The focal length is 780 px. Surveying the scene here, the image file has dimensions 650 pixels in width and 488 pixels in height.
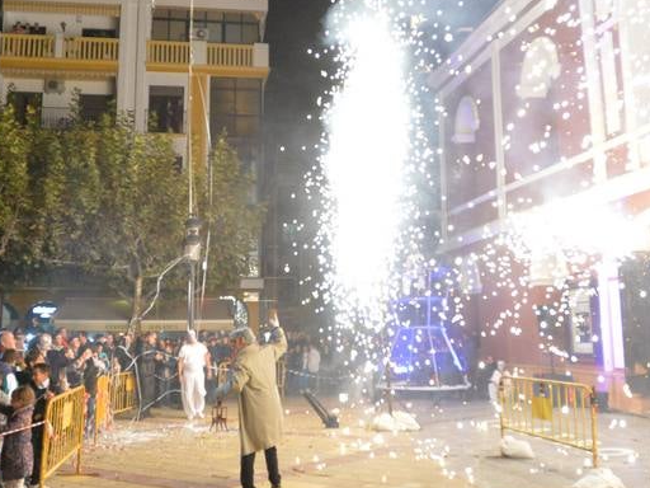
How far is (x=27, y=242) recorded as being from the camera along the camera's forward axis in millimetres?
22660

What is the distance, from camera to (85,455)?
10938 mm

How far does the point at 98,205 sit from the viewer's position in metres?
22.2

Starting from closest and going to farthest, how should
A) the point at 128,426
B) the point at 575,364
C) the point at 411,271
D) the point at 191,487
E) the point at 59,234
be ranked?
the point at 191,487
the point at 128,426
the point at 575,364
the point at 59,234
the point at 411,271

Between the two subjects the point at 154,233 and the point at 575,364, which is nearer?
the point at 575,364

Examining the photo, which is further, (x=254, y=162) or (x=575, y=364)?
(x=254, y=162)

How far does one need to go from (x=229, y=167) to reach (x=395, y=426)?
1317cm

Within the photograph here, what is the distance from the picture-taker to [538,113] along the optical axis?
1936cm

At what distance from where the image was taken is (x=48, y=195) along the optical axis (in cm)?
2191

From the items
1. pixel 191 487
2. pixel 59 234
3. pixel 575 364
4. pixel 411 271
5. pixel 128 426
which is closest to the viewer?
pixel 191 487

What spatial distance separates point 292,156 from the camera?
35.7 m

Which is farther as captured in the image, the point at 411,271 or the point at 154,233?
the point at 411,271

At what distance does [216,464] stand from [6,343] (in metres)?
3.13

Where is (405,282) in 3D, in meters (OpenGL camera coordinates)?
(2.68, -1.21, -26.42)

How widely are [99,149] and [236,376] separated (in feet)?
55.5

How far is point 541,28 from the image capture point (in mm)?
18806

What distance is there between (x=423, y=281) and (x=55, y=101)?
13857 mm

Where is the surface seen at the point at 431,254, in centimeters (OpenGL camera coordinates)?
(349, -27, -2601)

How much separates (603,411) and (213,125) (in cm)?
1641

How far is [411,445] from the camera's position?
12.0 meters

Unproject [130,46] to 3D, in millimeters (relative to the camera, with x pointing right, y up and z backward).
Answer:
(-6789, 6916, -26368)

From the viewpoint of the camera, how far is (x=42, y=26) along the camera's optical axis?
87.8 feet

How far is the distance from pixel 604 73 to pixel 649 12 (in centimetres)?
160
